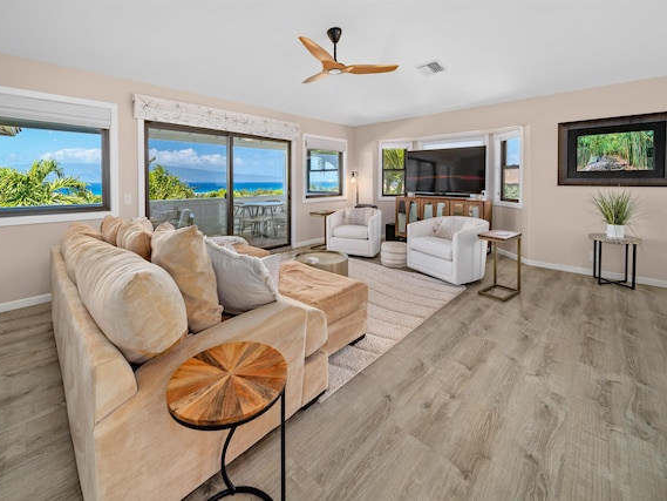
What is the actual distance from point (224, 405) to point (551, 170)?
5.50m

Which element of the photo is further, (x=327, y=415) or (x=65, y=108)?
(x=65, y=108)

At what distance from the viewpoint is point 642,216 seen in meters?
4.45

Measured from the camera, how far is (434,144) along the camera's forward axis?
6.99 meters

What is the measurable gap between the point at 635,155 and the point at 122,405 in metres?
5.64

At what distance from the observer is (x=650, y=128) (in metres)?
4.32

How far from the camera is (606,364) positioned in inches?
99.4

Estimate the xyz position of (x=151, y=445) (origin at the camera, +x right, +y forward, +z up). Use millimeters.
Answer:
(-641, 1242, -685)

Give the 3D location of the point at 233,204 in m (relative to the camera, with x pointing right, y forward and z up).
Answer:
(-1.56, 5.55, 0.71)

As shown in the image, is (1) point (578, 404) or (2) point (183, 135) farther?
(2) point (183, 135)

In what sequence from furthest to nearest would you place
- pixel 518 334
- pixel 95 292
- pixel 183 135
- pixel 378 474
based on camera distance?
1. pixel 183 135
2. pixel 518 334
3. pixel 378 474
4. pixel 95 292

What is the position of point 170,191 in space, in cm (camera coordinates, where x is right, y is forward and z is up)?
(-221, 479, 79)

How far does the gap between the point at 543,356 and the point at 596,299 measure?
5.91 feet

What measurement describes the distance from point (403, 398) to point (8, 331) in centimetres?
324

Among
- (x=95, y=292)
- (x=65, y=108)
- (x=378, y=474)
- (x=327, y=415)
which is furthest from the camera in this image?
(x=65, y=108)

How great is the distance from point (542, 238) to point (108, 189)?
226 inches

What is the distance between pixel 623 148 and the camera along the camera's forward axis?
14.8ft

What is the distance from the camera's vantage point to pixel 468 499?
1.44 m

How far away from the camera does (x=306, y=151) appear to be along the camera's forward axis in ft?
21.6

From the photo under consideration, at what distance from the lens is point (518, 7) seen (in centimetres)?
340

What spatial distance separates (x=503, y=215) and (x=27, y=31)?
6.41 meters

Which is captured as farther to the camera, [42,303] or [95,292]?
[42,303]

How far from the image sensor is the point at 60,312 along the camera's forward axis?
1.96 m
